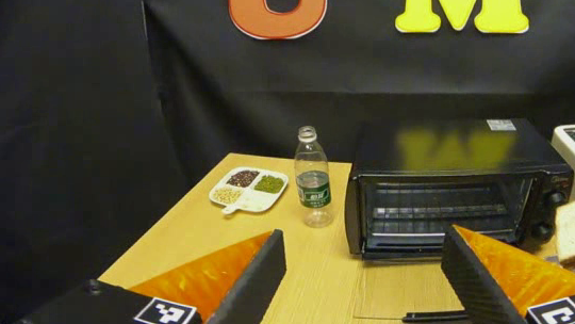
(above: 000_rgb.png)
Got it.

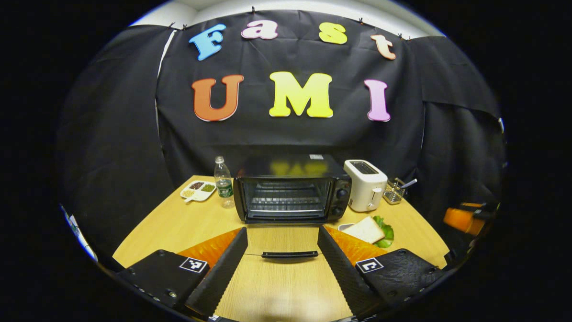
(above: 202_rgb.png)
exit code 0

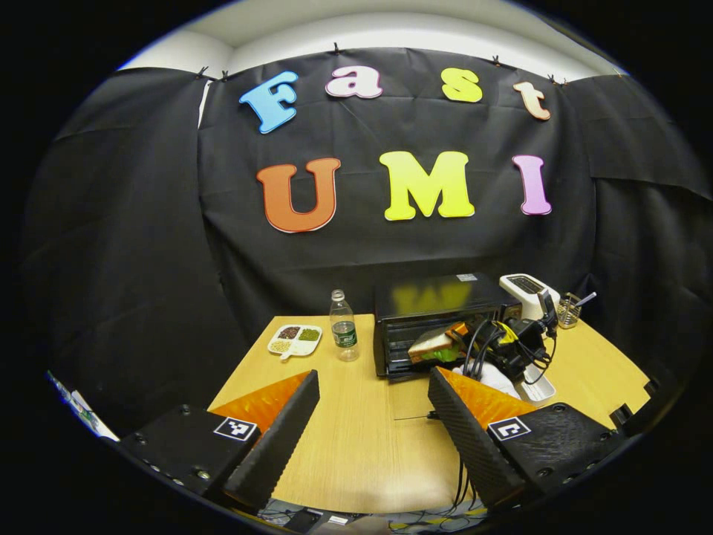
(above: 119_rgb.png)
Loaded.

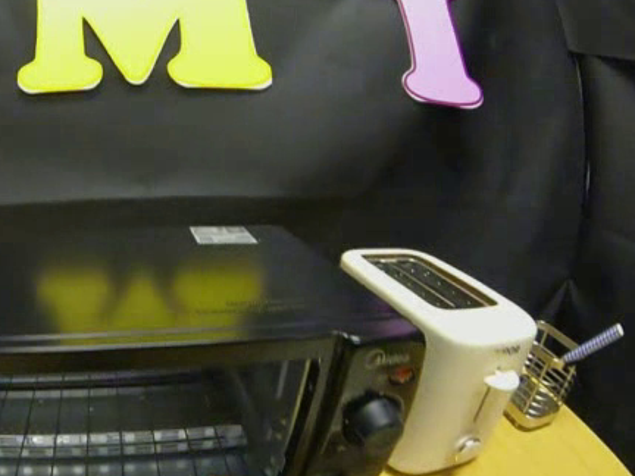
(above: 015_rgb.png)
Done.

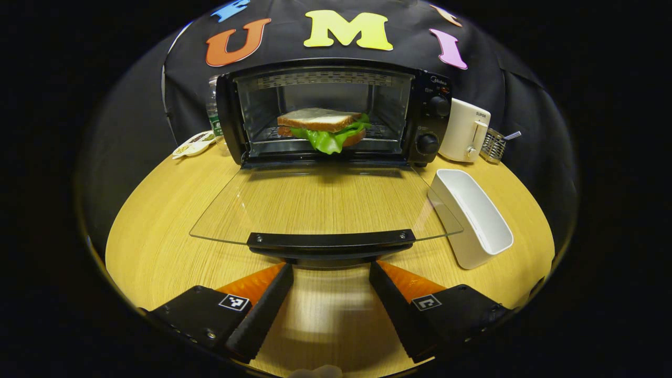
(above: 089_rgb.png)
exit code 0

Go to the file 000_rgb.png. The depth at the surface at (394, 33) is 742 mm.
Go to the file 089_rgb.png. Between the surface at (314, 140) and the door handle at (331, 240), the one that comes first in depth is the door handle at (331, 240).
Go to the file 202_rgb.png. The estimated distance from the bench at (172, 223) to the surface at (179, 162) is 552 mm.
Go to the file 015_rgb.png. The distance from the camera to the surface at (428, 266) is 481 mm.
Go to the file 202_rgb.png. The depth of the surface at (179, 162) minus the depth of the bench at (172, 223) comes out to 414 mm.
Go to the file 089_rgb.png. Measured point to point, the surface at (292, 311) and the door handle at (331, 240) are 86 mm apart.
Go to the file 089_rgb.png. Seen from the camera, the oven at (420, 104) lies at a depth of 174 mm.
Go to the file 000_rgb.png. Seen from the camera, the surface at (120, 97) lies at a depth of 843 mm.
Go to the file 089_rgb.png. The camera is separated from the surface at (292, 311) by 109 mm.
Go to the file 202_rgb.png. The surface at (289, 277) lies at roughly 264 mm from the camera.
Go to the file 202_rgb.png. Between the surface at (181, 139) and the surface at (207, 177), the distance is 322 mm.
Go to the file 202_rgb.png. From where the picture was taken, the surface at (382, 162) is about 844 mm away.
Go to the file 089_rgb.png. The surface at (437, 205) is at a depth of 189 mm.
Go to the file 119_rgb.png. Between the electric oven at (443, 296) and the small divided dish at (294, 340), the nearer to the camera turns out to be the electric oven.
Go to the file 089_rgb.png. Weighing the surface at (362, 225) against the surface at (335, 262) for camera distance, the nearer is the surface at (335, 262).
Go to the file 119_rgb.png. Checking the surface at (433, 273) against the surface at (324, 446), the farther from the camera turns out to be the surface at (433, 273).
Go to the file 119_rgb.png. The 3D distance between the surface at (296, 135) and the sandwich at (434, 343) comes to 915 mm.
